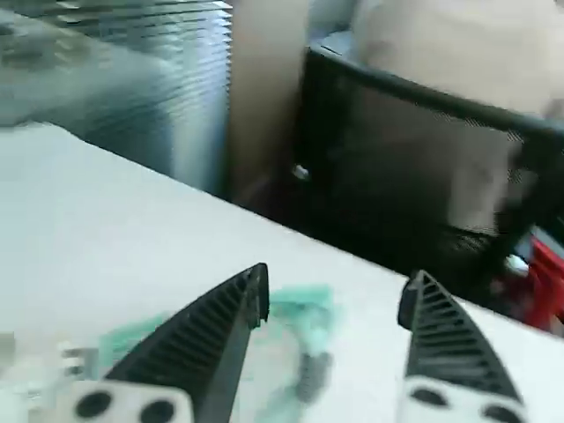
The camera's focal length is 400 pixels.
Could you check which is nearer to the camera, point x=236, y=75 or point x=373, y=134?
point x=373, y=134
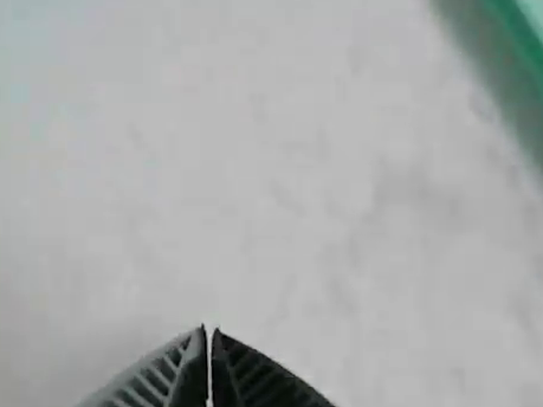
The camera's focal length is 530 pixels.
Could you check which is nearer to the camera, point x=65, y=14 or point x=415, y=334?
point x=415, y=334
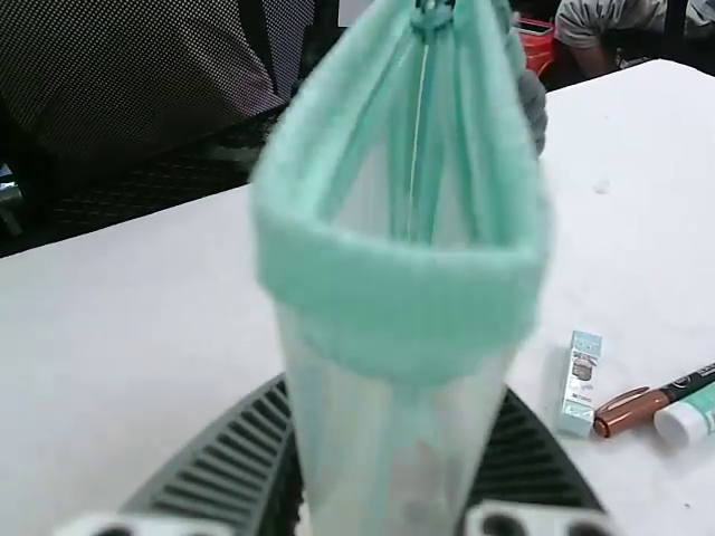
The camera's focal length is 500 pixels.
Could you check which is nearer to the camera, the brown-capped marker at x=654, y=402 or point x=21, y=296?
brown-capped marker at x=654, y=402
